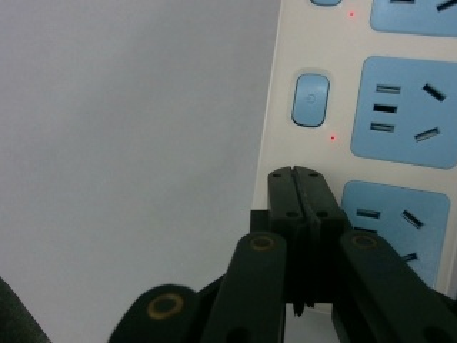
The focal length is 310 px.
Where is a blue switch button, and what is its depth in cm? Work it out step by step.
Location: (310, 100)
Edges: (306, 126), (315, 73)
Apparent size = √((315 − 306)² + (126 − 73)²) = 54 px
Physical size ≈ 1.9 cm
Depth = focal length × physical size / apparent size = 310 × 1.9 / 54 = 10.9 cm
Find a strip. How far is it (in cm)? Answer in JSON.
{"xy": [337, 43], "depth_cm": 10.6}
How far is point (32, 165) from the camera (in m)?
0.17
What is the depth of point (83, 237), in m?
0.16
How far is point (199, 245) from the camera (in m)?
0.15
